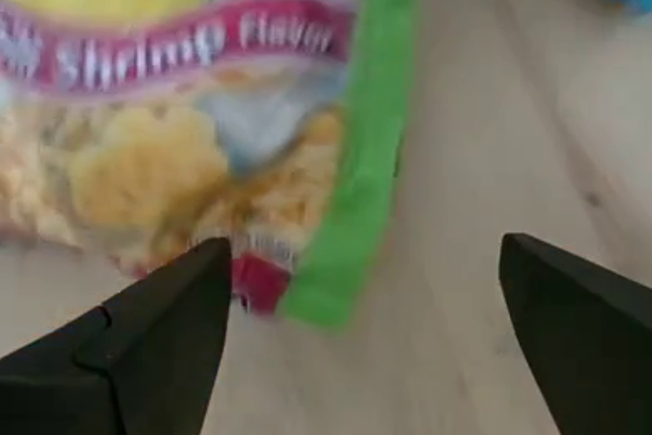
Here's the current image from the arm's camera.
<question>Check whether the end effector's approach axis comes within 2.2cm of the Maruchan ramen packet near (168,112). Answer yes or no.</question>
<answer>No</answer>
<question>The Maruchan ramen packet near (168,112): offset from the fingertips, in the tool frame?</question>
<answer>Left 4.4cm, up 2.2cm and forward 2.7cm</answer>
